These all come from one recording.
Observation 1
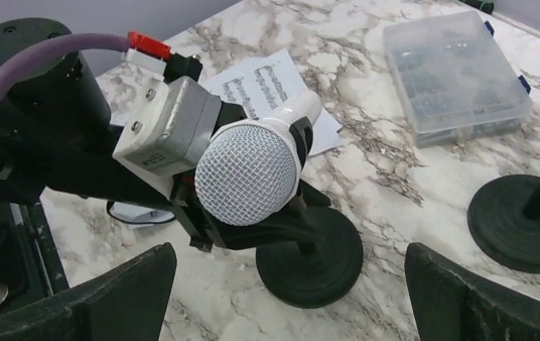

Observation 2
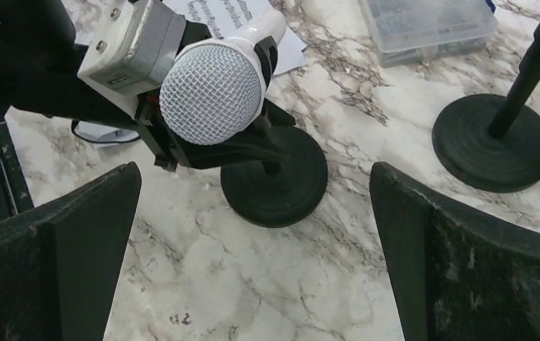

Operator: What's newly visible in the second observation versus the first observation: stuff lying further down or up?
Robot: down
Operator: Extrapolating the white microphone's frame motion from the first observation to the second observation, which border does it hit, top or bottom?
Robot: top
